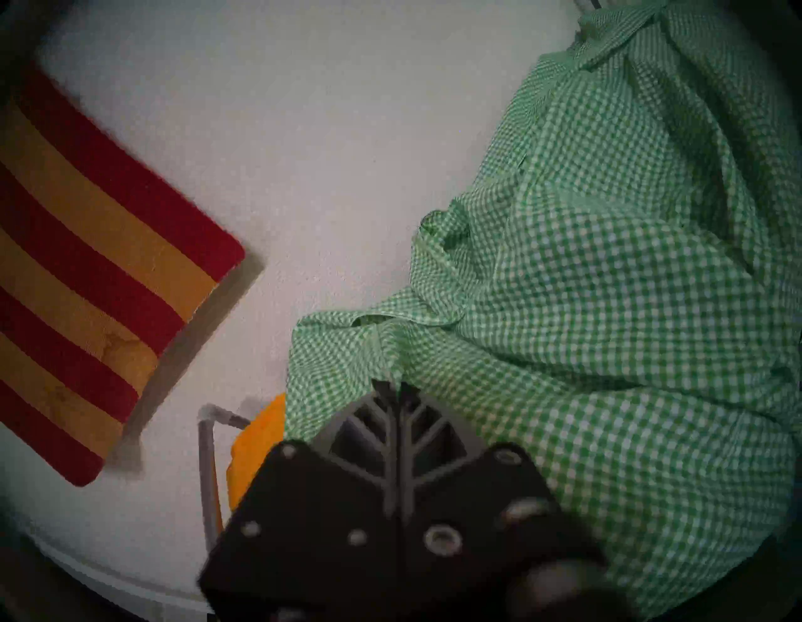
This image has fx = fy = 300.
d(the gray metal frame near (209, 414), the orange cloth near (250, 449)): 3.1 inches
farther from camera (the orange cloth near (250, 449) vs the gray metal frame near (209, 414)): The gray metal frame
